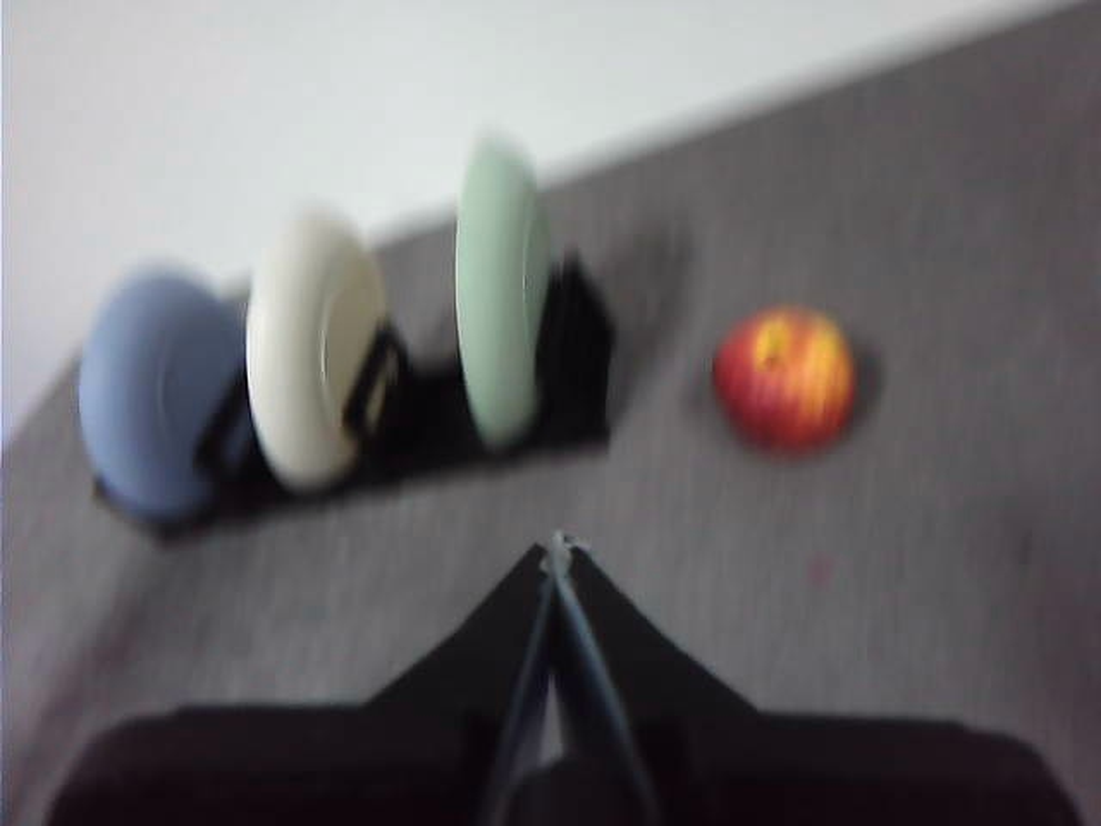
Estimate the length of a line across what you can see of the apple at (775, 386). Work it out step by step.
Actual size ≈ 7.0 cm
Edges: (727, 411), (848, 350)
Size in pixels = √((848 − 727)² + (411 − 350)²) = 136 px
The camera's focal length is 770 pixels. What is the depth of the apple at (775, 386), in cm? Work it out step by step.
Depth = focal length × actual size ÷ size in pixels = 770 × 7.0 ÷ 136 = 39.6 cm
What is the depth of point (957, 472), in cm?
38.8
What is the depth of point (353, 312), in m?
0.532
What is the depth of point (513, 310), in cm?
41.7
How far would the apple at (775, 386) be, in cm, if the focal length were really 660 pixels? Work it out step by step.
Depth = focal length × actual size ÷ size in pixels = 660 × 7.0 ÷ 136 = 34.0 cm
